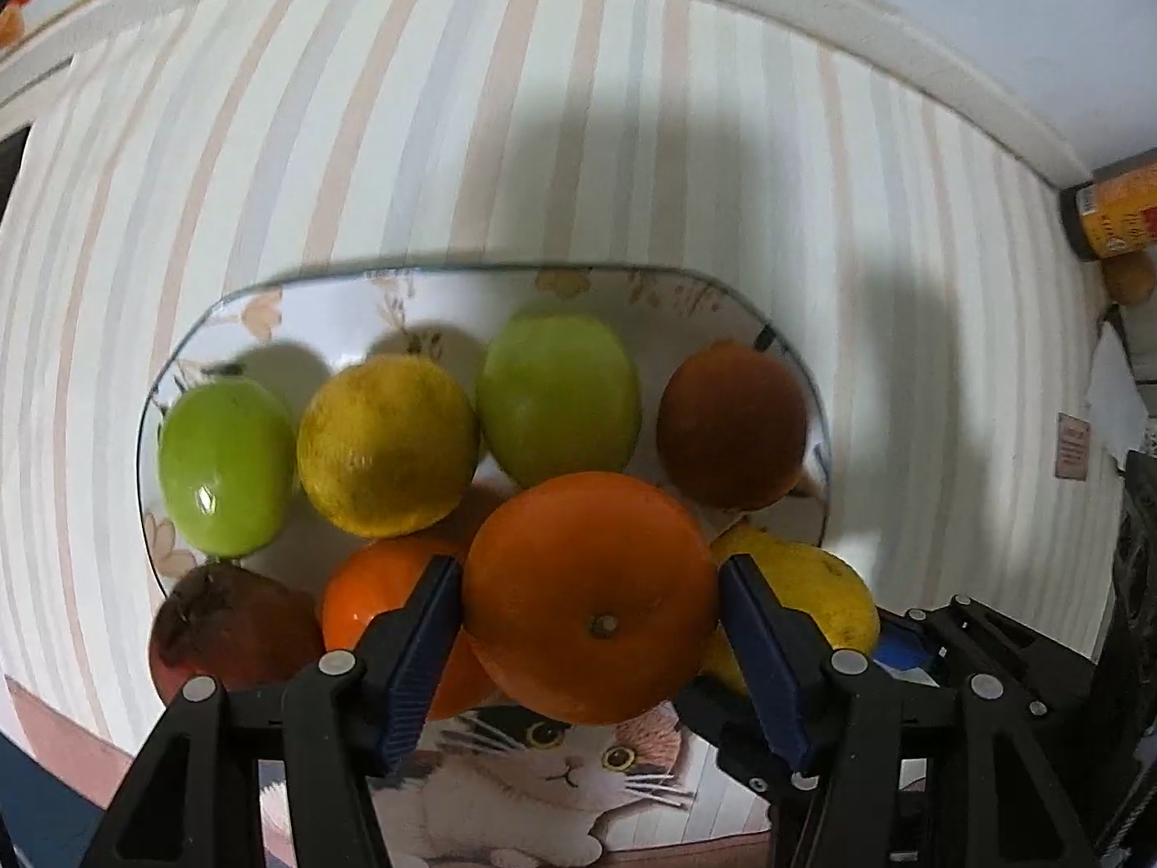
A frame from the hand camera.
the floral plate camera range - 16.2 cm.
camera depth of the brownish fruit at 732,415 - 14.5 cm.
the brownish fruit at 732,415 width (real) - 4.8 cm.
range the printed cat at 518,789 to the brownish fruit at 732,415 - 19.8 cm.
sensor-to-printed cat distance - 19.5 cm.
